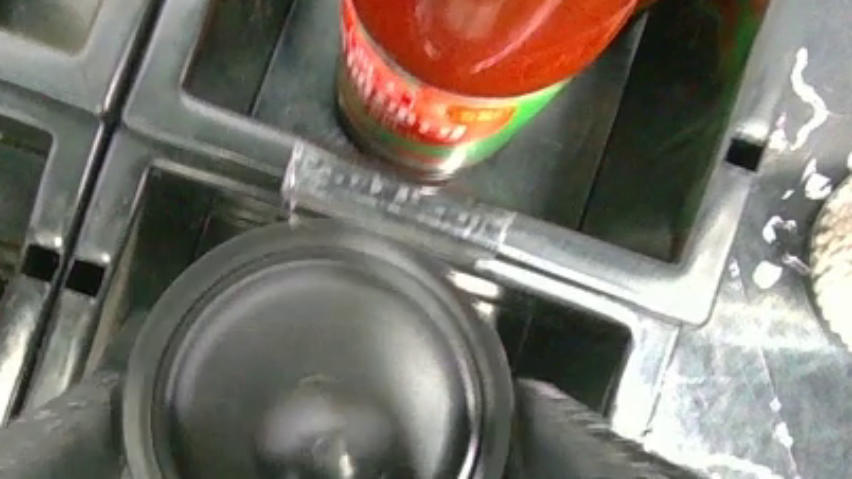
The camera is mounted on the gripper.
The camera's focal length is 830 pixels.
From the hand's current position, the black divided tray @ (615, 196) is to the right.
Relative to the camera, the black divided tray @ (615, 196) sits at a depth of 8.3 inches.
